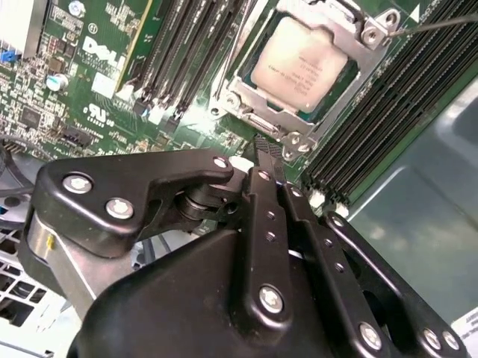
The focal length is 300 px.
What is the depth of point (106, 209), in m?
0.067
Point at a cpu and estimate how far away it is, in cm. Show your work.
Location: (302, 63)
Edges: (277, 98), (321, 30)
Size in the image = sqrt((321 - 277)^2 + (98 - 30)^2) = 81 px
Actual size: about 4.2 cm
Distance = focal length * actual size / size in the image = 300 * 4.2 / 81 = 15.6 cm
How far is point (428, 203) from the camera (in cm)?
16.1
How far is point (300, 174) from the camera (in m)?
0.205
